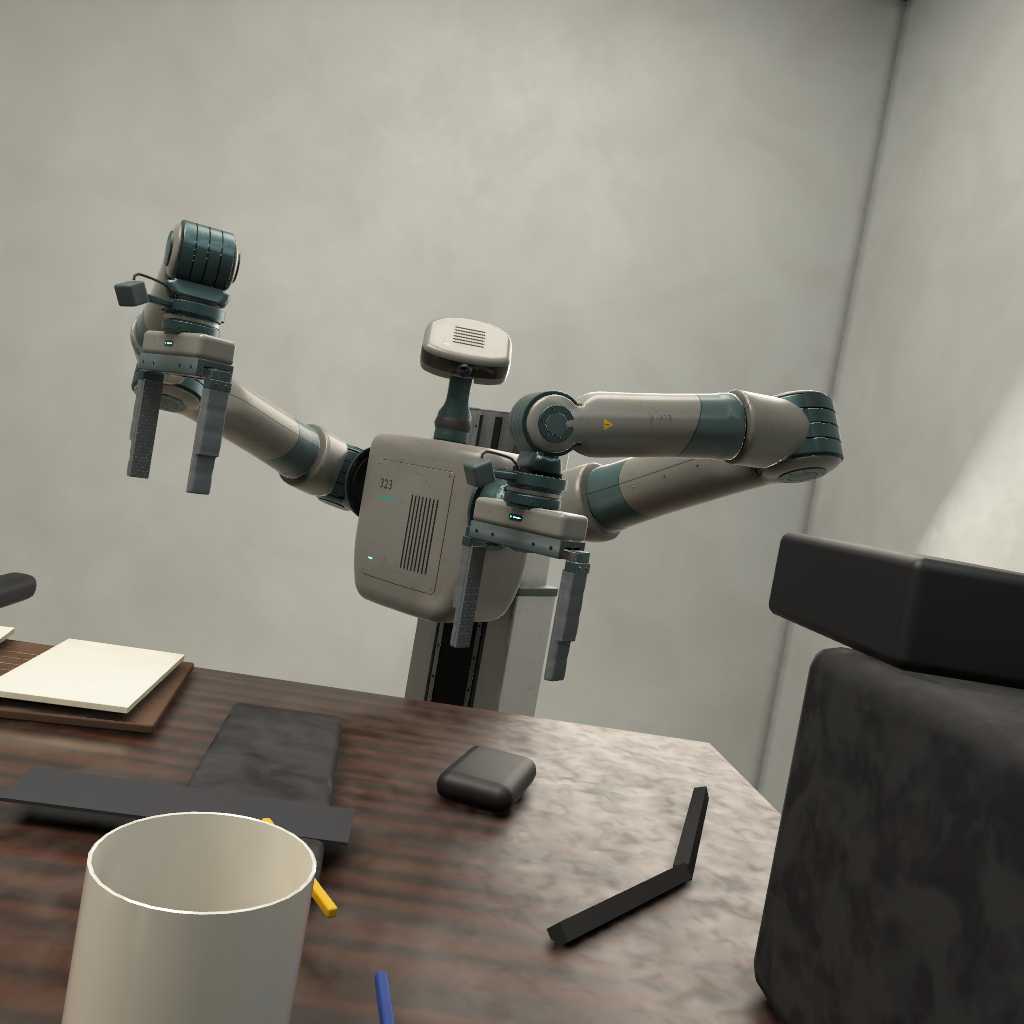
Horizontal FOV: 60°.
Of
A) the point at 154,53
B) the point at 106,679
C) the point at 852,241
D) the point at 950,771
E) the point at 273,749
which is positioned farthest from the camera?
the point at 852,241

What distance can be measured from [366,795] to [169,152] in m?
2.619

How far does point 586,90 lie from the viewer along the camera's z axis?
2.999 meters

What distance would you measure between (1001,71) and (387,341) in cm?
196.2

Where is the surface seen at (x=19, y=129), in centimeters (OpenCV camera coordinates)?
(-158.5, -123.1, 283.8)

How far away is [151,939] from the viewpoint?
0.427 metres

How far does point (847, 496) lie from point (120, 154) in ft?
8.610

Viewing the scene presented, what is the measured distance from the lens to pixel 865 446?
9.298 feet

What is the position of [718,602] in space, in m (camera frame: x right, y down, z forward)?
(0.736, 0.323, 3.143)

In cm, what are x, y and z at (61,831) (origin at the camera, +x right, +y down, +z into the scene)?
(-38.6, 27.4, 75.5)

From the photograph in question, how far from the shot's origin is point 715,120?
304.6 cm

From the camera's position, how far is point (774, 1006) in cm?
65.2

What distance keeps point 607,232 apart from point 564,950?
8.816 feet

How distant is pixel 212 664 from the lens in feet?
9.810

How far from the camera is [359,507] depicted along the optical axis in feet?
5.271

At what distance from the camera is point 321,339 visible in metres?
2.963

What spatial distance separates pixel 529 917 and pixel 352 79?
286.4 centimetres

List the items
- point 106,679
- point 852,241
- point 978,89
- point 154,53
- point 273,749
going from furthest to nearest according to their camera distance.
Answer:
point 852,241 > point 154,53 > point 978,89 > point 106,679 > point 273,749

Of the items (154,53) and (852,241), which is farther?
(852,241)

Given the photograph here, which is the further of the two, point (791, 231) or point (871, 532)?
point (791, 231)

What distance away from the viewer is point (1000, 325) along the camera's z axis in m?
2.243

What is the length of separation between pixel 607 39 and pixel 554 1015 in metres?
3.095

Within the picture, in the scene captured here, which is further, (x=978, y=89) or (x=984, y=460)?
(x=978, y=89)
